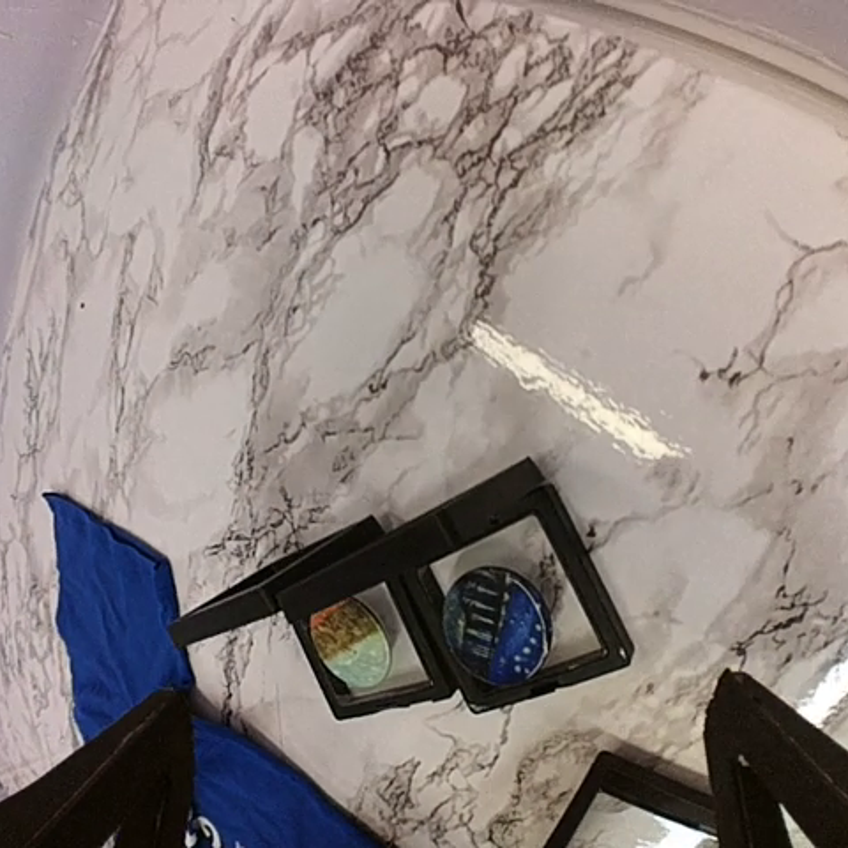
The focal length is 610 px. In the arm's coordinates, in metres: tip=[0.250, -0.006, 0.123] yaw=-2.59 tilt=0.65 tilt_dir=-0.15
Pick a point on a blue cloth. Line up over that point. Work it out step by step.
Blue cloth: pixel (253, 802)
Where the gripper would land: (621, 554)
Gap right in the image ≈ -0.202 m
Gap up in the image ≈ -0.188 m
Image right, in the arm's axes = (cos(yaw), sin(yaw)) = (cos(-2.59), sin(-2.59)) = (-0.852, -0.524)
Image up, in the arm's axes = (-sin(yaw), cos(yaw)) = (0.524, -0.852)
Move = gap right × image right + gap up × image up = -0.202 × (-0.852, -0.524) + (-0.188) × (0.524, -0.852) = (0.074, 0.266) m
Goal = tip + move = (0.250, -0.006) + (0.074, 0.266) = (0.324, 0.260) m
Length of the move = √(0.074² + 0.266²) = 0.276 m
Already lined up (within 0.02 m)? 0.276 ≥ 0.02, so no
